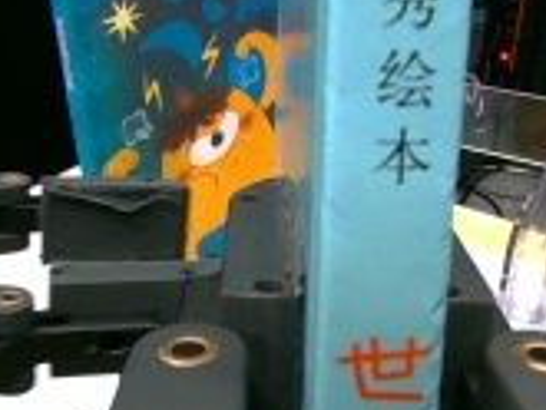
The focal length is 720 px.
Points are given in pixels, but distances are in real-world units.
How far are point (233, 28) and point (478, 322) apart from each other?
0.275m

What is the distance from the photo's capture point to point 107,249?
186mm

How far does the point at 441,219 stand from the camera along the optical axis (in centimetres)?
6.3

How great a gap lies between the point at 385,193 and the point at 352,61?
0.038 feet

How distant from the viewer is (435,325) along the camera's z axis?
66mm

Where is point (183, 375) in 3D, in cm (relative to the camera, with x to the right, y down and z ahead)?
(-0.9, 1.7, 7.0)

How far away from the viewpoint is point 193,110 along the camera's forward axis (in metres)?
0.333

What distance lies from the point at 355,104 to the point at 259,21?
0.295 metres

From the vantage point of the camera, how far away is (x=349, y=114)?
0.199ft

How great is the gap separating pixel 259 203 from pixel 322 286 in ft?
0.174

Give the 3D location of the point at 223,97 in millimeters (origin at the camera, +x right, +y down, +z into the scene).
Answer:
(-24, -51, 344)

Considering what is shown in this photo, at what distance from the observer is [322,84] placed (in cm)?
6.1

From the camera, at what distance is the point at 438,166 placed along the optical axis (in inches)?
2.44

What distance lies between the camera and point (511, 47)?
76.03 inches

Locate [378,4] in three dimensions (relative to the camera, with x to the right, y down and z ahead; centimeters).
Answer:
(0.9, -1.6, 5.8)

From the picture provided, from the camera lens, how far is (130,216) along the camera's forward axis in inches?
7.33
